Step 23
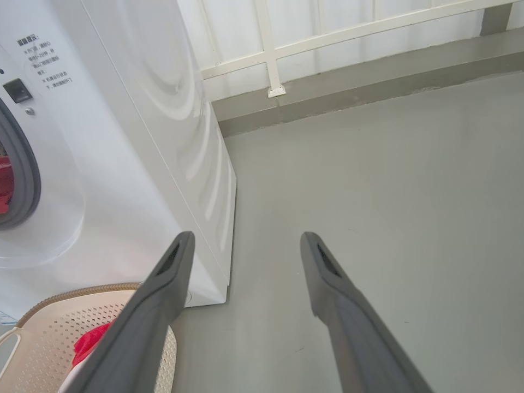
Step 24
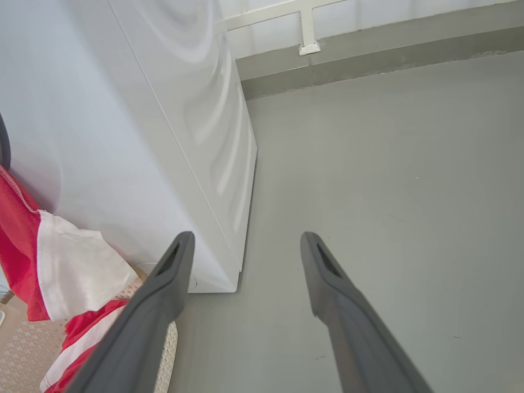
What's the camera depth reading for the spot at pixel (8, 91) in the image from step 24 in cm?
Depth: 20.8 centimetres.
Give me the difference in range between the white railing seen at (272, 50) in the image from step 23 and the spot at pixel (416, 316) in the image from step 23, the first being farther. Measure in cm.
Depth difference is 54.5 centimetres.
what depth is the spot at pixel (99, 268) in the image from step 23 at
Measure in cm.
42.4 centimetres, roughly.
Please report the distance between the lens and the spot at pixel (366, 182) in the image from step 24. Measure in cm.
Depth: 56.8 centimetres.
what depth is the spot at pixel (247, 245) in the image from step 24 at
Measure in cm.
It's roughly 52.0 centimetres from the lens.
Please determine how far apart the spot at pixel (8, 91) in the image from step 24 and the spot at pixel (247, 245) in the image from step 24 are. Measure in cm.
About 41.1 centimetres.
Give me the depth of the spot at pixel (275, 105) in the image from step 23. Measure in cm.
102.9 centimetres from the camera.
